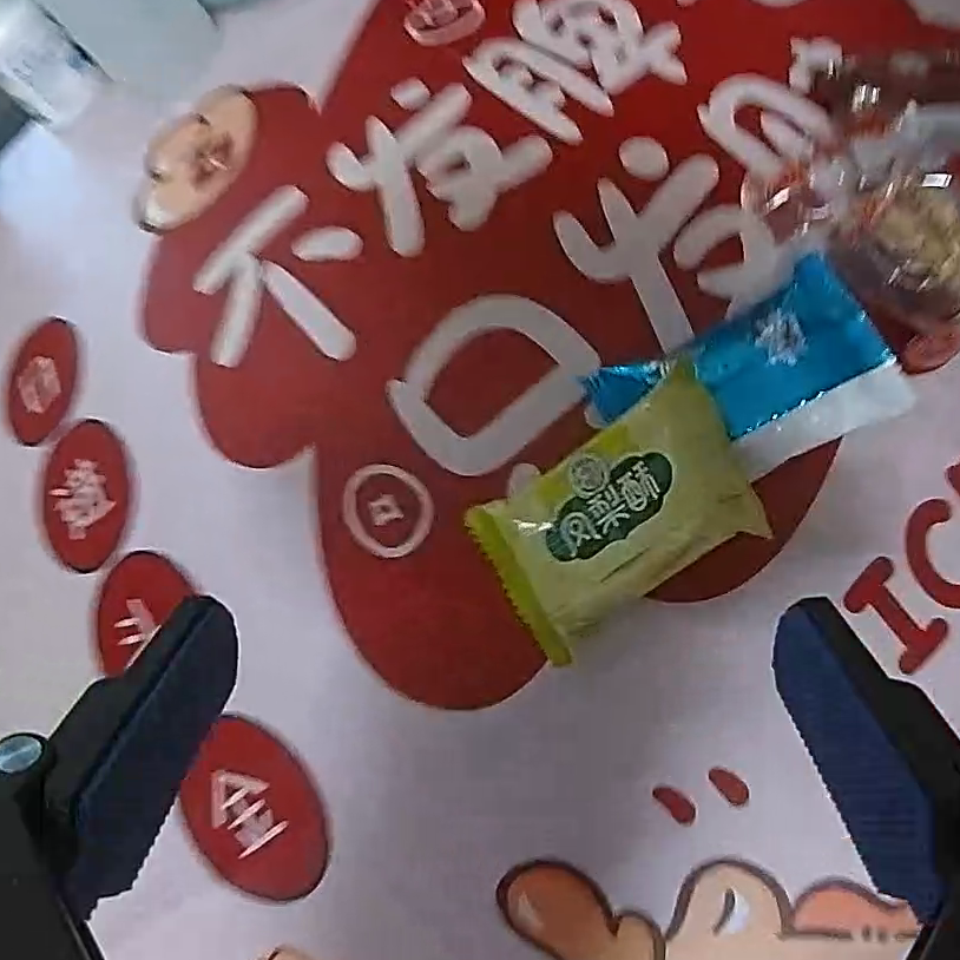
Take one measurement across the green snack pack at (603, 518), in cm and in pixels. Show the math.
Actual size: about 6.7 cm
Edges: (503, 583), (730, 438)
Apparent size = sqrt((730 - 503)^2 + (583 - 438)^2) = 269 px
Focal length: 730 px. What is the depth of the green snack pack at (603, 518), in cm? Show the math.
Depth = focal length * actual size / apparent size = 730 * 6.7 / 269 = 18.2 cm
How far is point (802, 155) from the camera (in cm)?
21.7
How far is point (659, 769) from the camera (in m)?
0.168
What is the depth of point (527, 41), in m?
0.266
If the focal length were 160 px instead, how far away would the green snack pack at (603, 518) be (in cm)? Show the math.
Depth = focal length * actual size / apparent size = 160 * 6.7 / 269 = 4.0 cm
